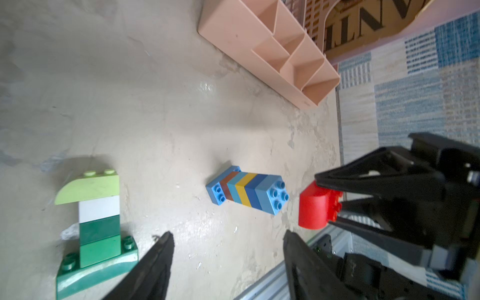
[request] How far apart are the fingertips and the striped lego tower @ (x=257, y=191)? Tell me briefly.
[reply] Measured at the fingertips, my distance to the striped lego tower @ (x=257, y=191) is 11.2cm.
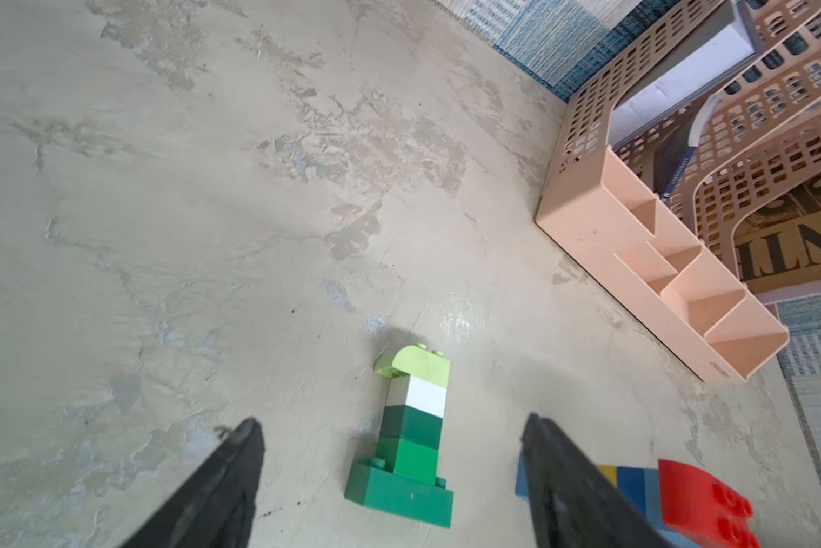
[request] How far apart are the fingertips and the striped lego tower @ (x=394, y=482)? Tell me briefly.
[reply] Measured at the fingertips, my distance to the striped lego tower @ (x=394, y=482) is 15.4cm.
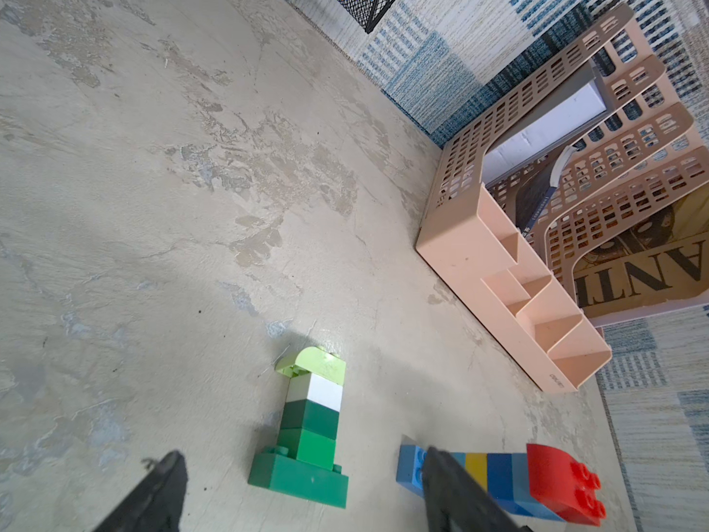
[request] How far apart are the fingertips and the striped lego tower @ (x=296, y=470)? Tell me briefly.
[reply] Measured at the fingertips, my distance to the striped lego tower @ (x=296, y=470) is 13.1cm.
